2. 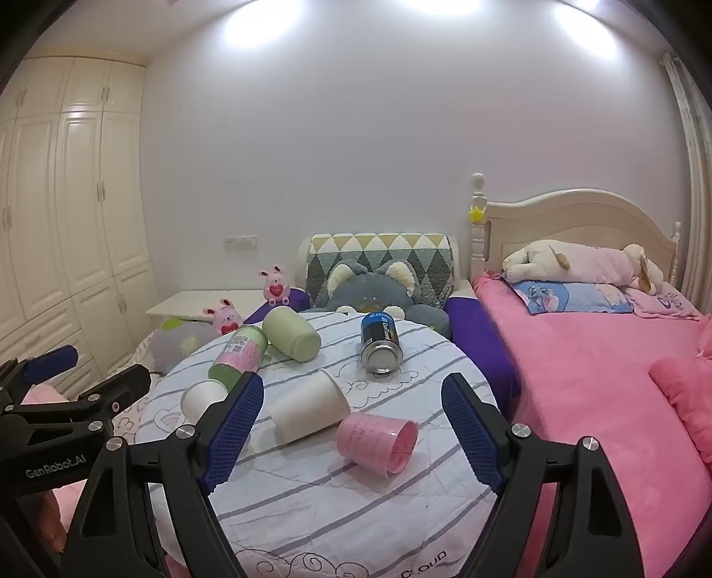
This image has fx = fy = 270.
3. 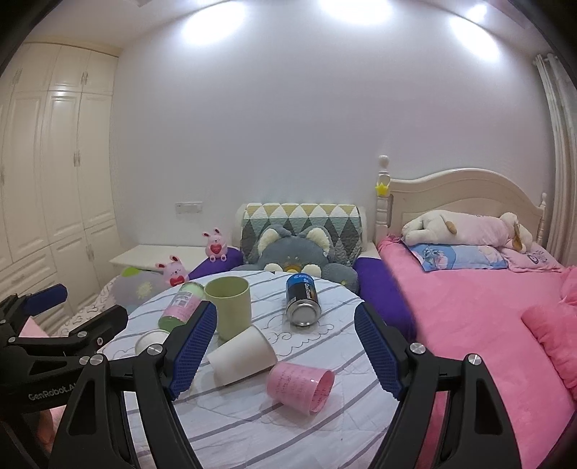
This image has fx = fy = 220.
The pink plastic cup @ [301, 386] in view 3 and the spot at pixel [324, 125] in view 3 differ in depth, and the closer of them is the pink plastic cup @ [301, 386] in view 3.
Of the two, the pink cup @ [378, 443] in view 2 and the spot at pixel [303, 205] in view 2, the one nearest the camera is the pink cup @ [378, 443] in view 2.
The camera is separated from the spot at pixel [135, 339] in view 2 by 160.5 centimeters.
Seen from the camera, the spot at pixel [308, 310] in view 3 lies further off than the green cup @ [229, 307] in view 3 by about 5.7 centimeters.
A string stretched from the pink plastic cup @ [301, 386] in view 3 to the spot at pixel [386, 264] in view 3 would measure 95.1 centimeters.
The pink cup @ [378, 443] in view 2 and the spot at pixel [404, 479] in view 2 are 5.8 centimeters apart.
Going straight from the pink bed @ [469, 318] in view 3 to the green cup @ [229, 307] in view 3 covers 75.0 centimeters.
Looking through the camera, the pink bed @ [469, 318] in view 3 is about 52.9 centimeters away.
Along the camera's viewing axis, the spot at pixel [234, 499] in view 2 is 21.7 centimeters out.
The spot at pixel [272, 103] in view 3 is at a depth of 113.9 centimeters.
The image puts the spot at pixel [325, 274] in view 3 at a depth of 100.8 centimeters.
